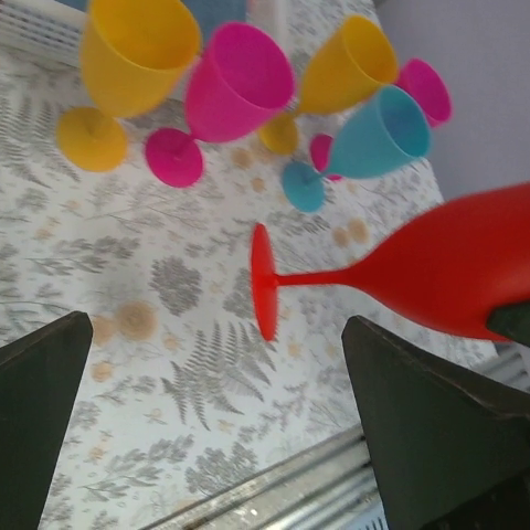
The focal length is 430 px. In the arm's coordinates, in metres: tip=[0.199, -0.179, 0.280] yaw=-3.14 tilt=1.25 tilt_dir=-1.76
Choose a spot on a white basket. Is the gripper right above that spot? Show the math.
White basket: pixel (44, 28)
Spot straight below the gripper: (58, 378)
Offset right in the image ≈ -0.061 m
Offset up in the image ≈ 0.303 m
Image right, in the arm's axes = (cos(yaw), sin(yaw)) = (cos(-3.14), sin(-3.14)) = (-1.000, -0.002)
Image up, in the arm's axes = (-sin(yaw), cos(yaw)) = (0.002, -1.000)
Move = offset right × image right + offset up × image up = -0.061 × (-1.000, -0.002) + 0.303 × (0.002, -1.000) = (0.062, -0.303) m
Target = tip + move = (0.199, -0.179) + (0.062, -0.303) = (0.261, -0.482) m
Length of the move = √(0.062² + (-0.303)²) = 0.309 m
Lined up (within 0.02 m)? 0.309 ≥ 0.02, so no
